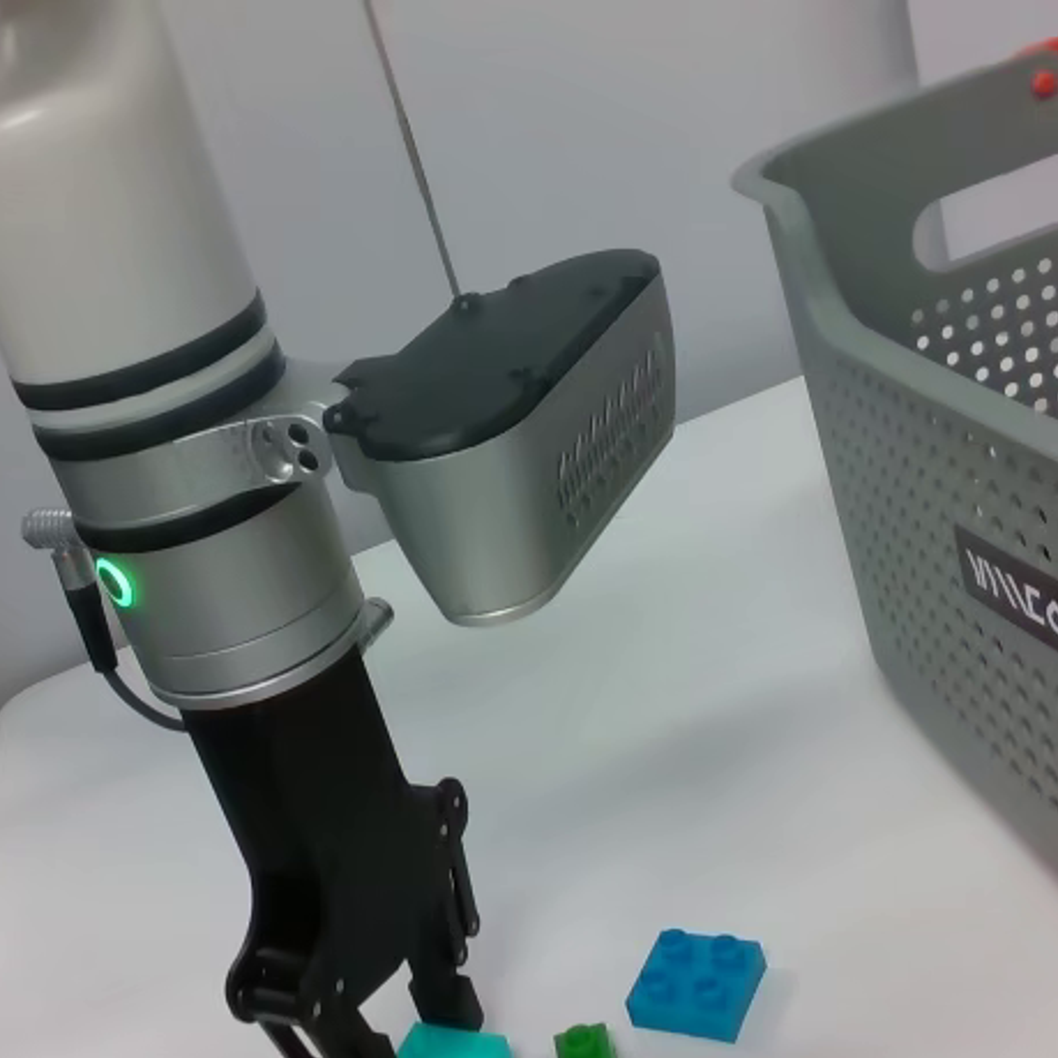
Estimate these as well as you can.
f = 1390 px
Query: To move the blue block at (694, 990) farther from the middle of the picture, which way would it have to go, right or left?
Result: Right.
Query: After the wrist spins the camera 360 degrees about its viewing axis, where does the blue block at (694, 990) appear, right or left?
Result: Right.
